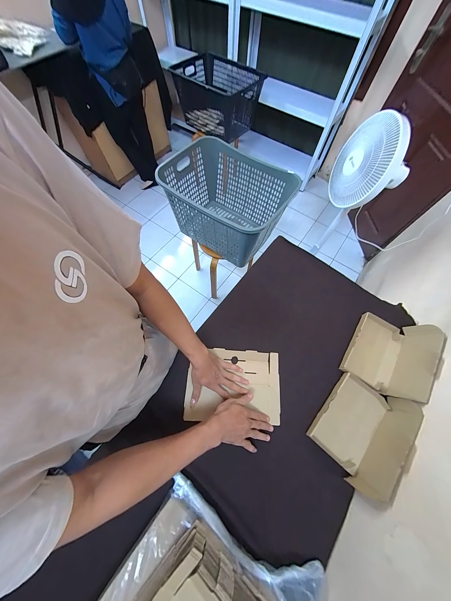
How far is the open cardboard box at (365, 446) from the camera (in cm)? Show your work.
Endpoints: (411, 401), (363, 495)
Physical size: about 25.8 cm
Apparent size = sqrt((411 - 363)^2 + (495 - 401)^2) = 106 px
Focal length: about 200 px
Depth = focal length * physical size / apparent size = 200 * 25.8 / 106 = 48.7 cm
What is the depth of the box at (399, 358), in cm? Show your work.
Endpoints: (345, 351), (439, 372)
Physical size: about 26.5 cm
Apparent size = sqrt((439 - 345)^2 + (372 - 351)^2) = 96 px
Depth = focal length * physical size / apparent size = 200 * 26.5 / 96 = 55.2 cm
